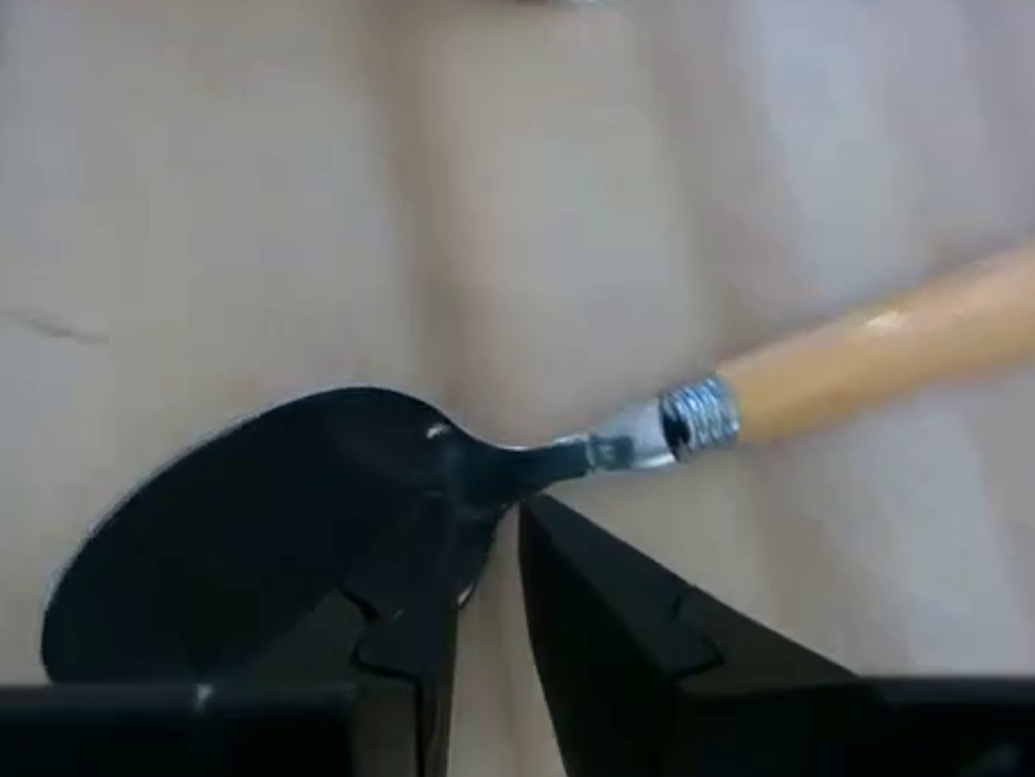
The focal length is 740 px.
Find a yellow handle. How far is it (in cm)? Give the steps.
Position in the image: (1011, 311)
Edges: (923, 288), (953, 377)
Span in pixels = √((953 − 923)² + (377 − 288)²) = 94 px
Real span ≈ 1.4 cm
Distance = focal length × real span / span in pixels = 740 × 1.4 / 94 = 11.0 cm
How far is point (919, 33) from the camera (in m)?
0.125
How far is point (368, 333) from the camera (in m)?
0.123
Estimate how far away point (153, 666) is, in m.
0.116
